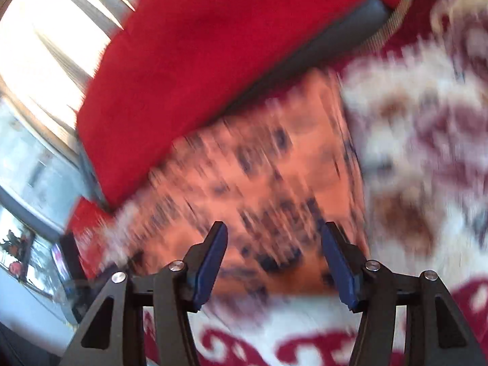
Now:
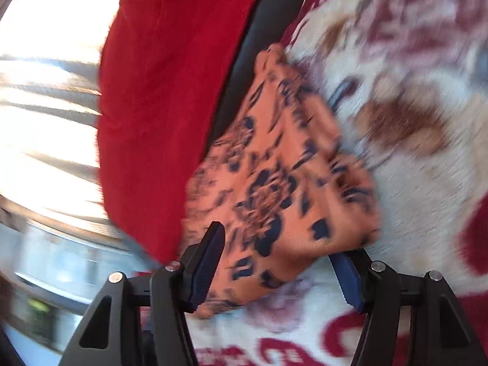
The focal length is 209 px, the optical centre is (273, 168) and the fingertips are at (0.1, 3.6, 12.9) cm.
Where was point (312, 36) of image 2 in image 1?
[369, 93]
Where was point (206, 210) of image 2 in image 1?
[196, 188]
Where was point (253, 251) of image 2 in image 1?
[254, 262]
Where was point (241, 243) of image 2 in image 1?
[241, 249]
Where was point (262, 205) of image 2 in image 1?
[278, 228]
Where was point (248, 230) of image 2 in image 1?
[254, 241]
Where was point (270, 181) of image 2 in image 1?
[294, 213]
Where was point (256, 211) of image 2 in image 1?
[268, 229]
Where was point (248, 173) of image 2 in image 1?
[266, 186]
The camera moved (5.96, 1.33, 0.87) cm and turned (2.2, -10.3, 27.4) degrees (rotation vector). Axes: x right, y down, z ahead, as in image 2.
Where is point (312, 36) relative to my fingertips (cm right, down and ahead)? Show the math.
In image 1: (369, 93)
Lens distortion: large, but it has little effect on this depth
With the camera's turn undone = (369, 93) rotated by (-2.2, 10.3, -27.4) degrees = (366, 49)
Shift in x = 366 - 312 = 54 px
Pixels from centre = 366 - 273 = 93 px
Depth = (focal length × move right - pixels from centre × move ahead) / shift = (209 × 5.96 - 93 × 0.87) / 54 = (1245.64 - 80.91) / 54 = 1164.73 / 54 = 21.6 cm
Right of the camera ≈ 4.9 cm
Down from the camera ≈ -16.1 cm
Offset = (right, down, depth) - fingertips = (4.9, -16.1, 21.6) - (0.1, 3.6, 12.9) = (4.8, -19.7, 8.7) cm
Would closing now pinch that exact spot? no
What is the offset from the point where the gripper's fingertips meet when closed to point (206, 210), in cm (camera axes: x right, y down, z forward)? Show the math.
In image 1: (196, 188)
Lens distortion: small
With the camera's turn undone = (196, 188) rotated by (-2.2, 10.3, -27.4) degrees = (253, 218)
Shift in x = 253 - 206 = 47 px
Pixels from centre = 253 - 273 = -20 px
Depth = (focal length × move right - pixels from centre × move ahead) / shift = (209 × 5.96 - (-20) × 0.87) / 47 = (1245.64 - (-17.4)) / 47 = 1263.04 / 47 = 26.9 cm
Right of the camera ≈ -9.0 cm
Down from the camera ≈ 5.7 cm
Offset = (right, down, depth) - fingertips = (-9.0, 5.7, 26.9) - (0.1, 3.6, 12.9) = (-9.1, 2.1, 14.0) cm
Would closing now pinch that exact spot? no
